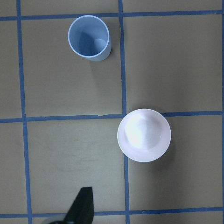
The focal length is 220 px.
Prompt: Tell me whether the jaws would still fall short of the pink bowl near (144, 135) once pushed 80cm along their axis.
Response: No

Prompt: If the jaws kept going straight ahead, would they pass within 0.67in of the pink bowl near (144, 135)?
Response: No

